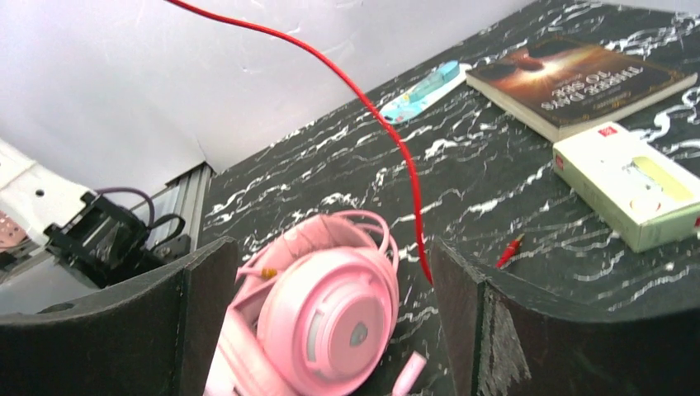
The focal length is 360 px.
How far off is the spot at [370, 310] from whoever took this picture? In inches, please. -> 9.7 in
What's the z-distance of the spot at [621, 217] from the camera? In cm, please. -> 26.0 cm
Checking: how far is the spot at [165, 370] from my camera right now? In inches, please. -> 3.5 in
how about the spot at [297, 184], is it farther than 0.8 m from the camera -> Nope
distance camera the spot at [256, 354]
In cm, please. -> 22.1 cm
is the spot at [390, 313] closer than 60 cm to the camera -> Yep
